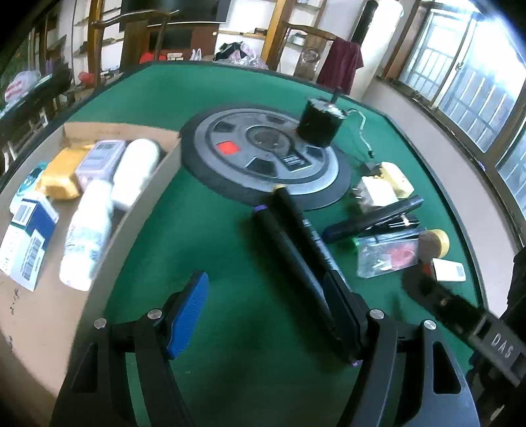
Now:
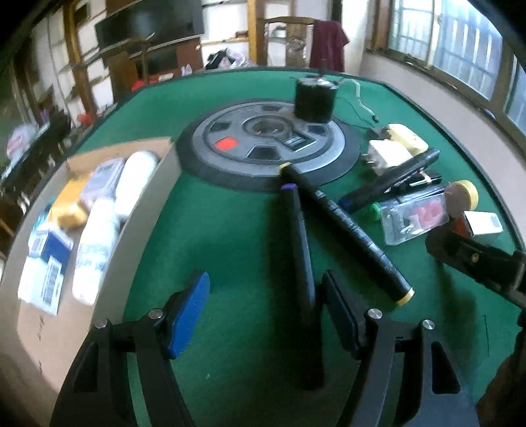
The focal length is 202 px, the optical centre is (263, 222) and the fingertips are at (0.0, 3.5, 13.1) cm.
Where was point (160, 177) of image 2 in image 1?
[163, 171]
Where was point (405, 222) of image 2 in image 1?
[378, 258]
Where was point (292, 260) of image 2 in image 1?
[275, 276]
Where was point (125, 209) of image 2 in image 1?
[122, 197]
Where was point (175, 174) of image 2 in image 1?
[174, 169]
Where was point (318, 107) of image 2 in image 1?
[321, 131]
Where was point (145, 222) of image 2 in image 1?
[141, 215]
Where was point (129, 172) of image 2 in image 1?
[130, 158]
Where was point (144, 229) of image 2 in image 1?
[138, 223]
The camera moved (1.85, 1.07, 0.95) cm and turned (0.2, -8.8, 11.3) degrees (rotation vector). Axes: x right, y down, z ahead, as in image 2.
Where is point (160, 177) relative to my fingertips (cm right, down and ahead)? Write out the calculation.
Match in image 1: (163, 171)
Lens distortion: noticeable, but triangulation still works here
Without the rotation = (163, 171) rotated by (-0.2, 8.8, -11.3) degrees = (192, 191)
Disparity in x = 192 - 160 = 32 px
Pixels from centre = 192 - 263 = -71 px
Depth = (focal length * move right - pixels from centre * move ahead) / disparity = (202 * 1.85 - (-71) * 0.95) / 32 = (373.7 - (-67.45)) / 32 = 441.15 / 32 = 13.8 cm
Right of the camera: about -7.9 cm
Down from the camera: about -3.5 cm
Offset = (right, down, depth) - fingertips = (-7.9, -3.5, 13.8) - (0.0, 3.5, 13.1) = (-7.9, -7.0, 0.7) cm
Would the fingertips close on that exact spot? no
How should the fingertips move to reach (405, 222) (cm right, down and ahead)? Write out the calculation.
Match in image 1: (378, 258)
Lens distortion: too large to triangulate
Depth by eye: about 12.9 cm
Right of the camera: about 11.0 cm
Down from the camera: about 0.0 cm
Offset = (right, down, depth) - fingertips = (11.0, 0.0, 12.9) - (0.0, 3.5, 13.1) = (11.0, -3.5, -0.2) cm
Would the fingertips close on that exact spot? no
